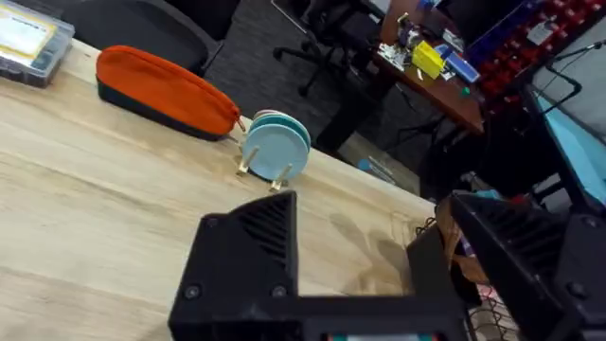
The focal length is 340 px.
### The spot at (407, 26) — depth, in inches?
76.6 inches.

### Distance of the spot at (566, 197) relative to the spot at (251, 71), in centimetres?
Best guess: 266.2 centimetres.

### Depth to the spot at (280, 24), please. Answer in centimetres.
It's 295.1 centimetres away.

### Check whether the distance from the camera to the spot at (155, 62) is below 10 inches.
no

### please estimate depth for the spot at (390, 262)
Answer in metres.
Depth: 0.687 metres.

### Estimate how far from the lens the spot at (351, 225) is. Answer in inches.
About 27.4 inches from the camera.

